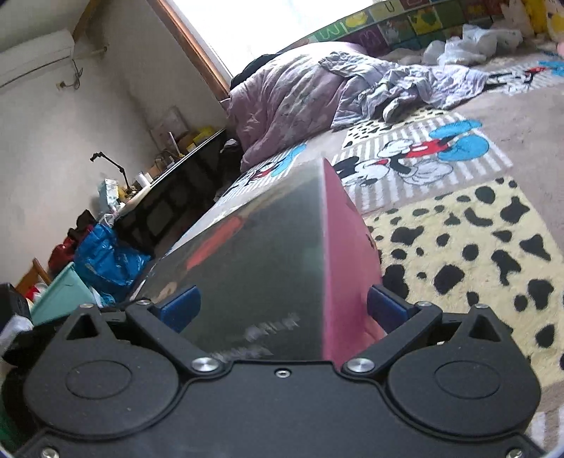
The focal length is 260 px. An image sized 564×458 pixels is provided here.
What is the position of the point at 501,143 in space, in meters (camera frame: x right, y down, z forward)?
(0.339, -0.130, 0.286)

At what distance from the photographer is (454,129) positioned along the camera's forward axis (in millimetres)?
400

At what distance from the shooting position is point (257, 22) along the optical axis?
4.046 ft

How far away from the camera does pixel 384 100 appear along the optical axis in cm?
65.6

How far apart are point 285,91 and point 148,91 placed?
142.6cm

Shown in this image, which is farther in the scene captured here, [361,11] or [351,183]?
[361,11]

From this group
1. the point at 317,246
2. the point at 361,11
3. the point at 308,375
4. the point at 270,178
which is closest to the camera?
the point at 308,375

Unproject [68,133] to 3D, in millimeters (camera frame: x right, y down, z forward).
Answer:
(-1500, -653, 1283)

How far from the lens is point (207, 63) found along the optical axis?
1441 millimetres

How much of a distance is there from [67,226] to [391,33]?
2155 mm

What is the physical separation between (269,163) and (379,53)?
0.900 metres

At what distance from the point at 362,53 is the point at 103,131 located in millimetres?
1805

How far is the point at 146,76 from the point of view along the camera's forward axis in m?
1.615

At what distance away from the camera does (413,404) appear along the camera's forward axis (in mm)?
39

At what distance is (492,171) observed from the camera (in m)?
0.262

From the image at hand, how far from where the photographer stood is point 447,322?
71 mm

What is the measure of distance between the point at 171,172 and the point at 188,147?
0.514 meters

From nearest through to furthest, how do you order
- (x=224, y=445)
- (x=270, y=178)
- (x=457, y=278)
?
(x=224, y=445) < (x=457, y=278) < (x=270, y=178)

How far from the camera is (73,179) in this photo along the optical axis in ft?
4.246

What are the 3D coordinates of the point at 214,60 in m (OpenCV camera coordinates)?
(-0.462, -1.112, 1.456)

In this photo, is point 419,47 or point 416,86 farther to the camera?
point 419,47

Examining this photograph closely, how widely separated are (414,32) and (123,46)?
211.9 centimetres

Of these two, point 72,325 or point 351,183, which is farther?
point 351,183
